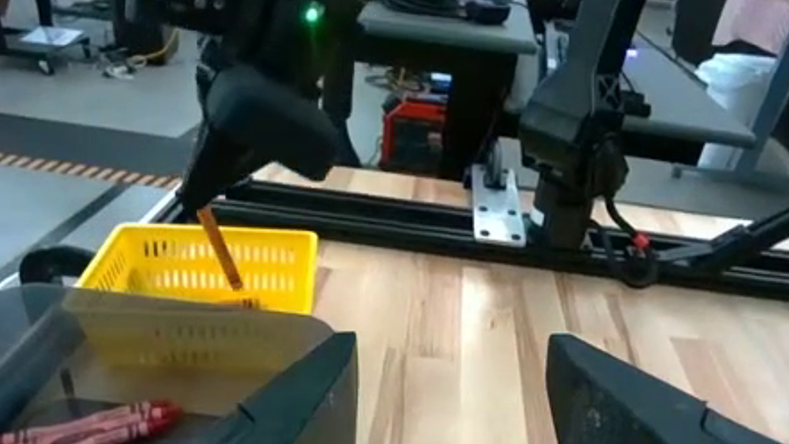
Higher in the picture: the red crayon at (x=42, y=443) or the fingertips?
The fingertips.
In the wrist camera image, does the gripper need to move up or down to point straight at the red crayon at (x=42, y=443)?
Down.
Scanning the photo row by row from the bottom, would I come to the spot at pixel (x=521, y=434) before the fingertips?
Yes.
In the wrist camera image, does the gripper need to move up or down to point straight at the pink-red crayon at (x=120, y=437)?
Down.
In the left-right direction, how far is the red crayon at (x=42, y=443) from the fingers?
8.3 inches left.
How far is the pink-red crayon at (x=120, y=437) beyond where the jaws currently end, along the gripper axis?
7.0 inches.
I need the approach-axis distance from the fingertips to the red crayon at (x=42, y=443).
6.6 inches.
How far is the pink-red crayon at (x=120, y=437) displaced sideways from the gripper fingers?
6.7 inches left.
